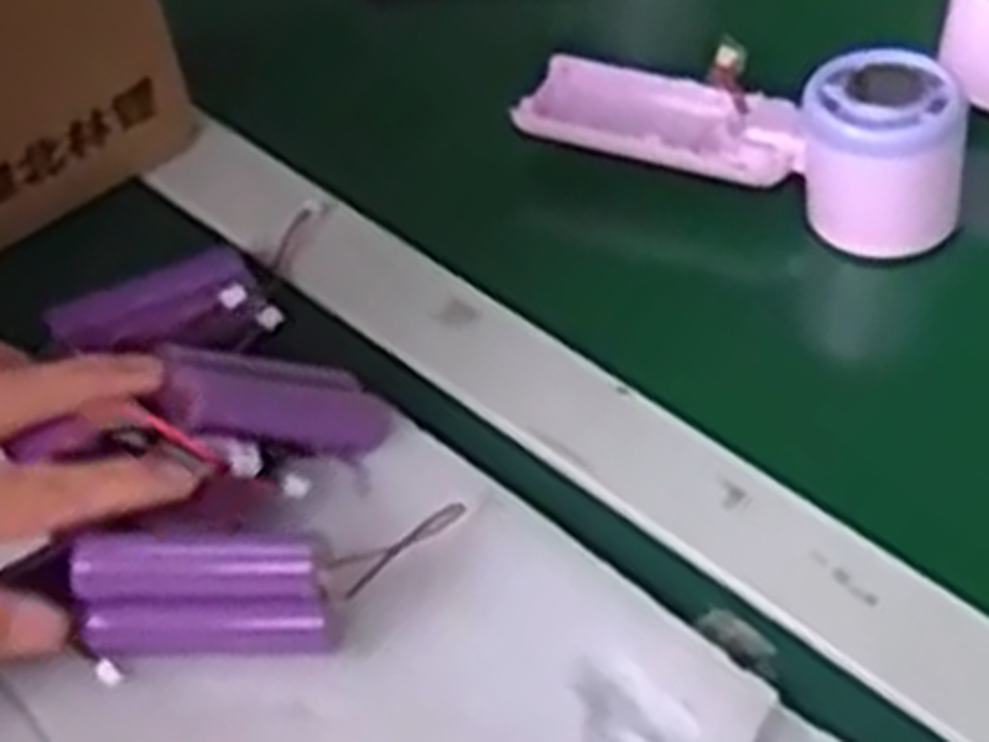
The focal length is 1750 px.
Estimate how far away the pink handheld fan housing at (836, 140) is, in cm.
64.2
